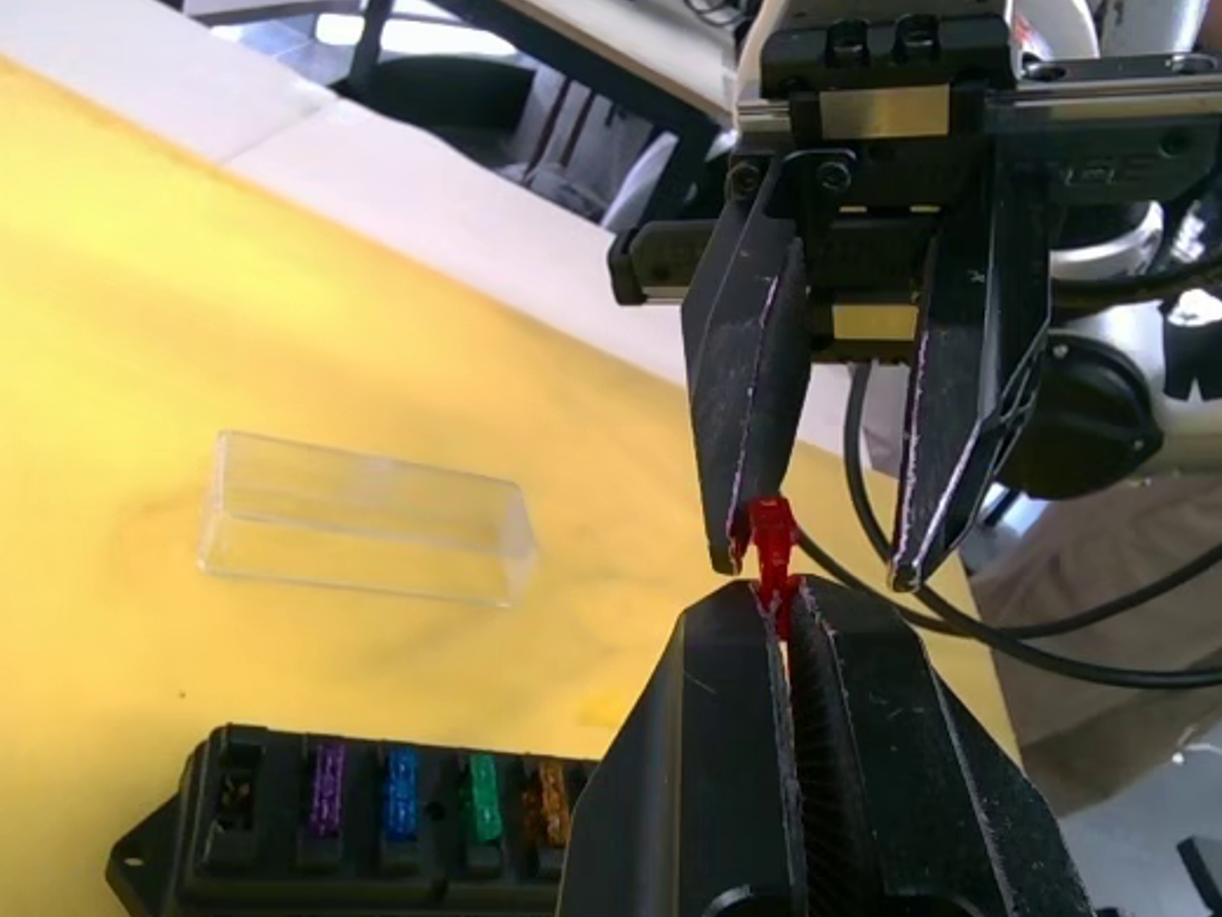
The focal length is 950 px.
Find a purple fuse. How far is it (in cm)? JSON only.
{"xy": [325, 795], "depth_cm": 17.9}
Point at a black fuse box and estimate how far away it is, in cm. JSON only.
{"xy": [311, 866], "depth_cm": 16.9}
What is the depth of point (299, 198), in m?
0.458
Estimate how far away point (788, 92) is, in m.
0.147
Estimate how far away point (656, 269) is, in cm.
16.9
